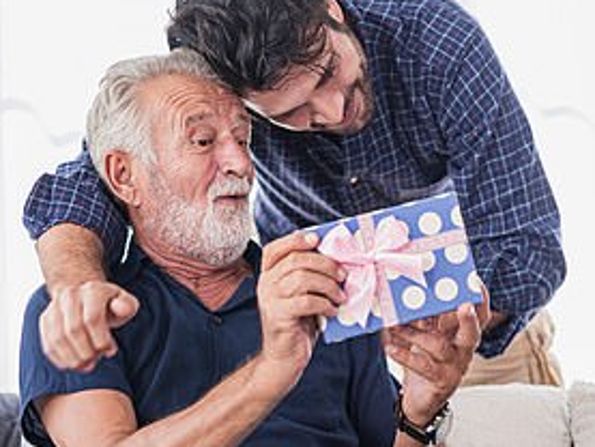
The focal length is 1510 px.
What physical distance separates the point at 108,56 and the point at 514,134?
1.42 m

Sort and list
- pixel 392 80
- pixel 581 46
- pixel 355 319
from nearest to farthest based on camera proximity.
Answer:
pixel 355 319 < pixel 392 80 < pixel 581 46

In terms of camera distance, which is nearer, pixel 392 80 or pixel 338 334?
pixel 338 334

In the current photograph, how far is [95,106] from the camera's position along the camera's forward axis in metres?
2.19

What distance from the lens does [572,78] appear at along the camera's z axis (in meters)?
3.36

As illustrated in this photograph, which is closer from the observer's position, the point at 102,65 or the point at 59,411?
the point at 59,411

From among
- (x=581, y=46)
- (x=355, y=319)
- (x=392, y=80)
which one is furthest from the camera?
(x=581, y=46)

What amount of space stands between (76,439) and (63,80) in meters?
1.64

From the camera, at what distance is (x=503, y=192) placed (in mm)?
2250

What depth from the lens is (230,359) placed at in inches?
80.8

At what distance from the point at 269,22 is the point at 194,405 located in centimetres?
52

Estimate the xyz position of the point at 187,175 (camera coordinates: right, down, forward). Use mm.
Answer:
(-148, -65, 2069)

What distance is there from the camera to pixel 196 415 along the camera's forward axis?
189 centimetres

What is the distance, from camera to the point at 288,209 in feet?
7.53

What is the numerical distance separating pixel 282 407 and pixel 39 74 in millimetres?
1631

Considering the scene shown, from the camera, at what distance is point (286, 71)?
6.75 ft

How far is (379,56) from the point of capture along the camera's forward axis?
7.21 ft

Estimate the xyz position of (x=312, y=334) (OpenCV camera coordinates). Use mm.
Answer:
(19, 137, 1874)

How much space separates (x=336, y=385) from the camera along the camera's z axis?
6.85ft

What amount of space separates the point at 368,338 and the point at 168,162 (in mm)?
371

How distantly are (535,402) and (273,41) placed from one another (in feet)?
2.46

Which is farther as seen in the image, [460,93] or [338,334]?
[460,93]

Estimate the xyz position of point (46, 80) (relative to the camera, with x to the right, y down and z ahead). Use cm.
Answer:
(-56, -32, 346)
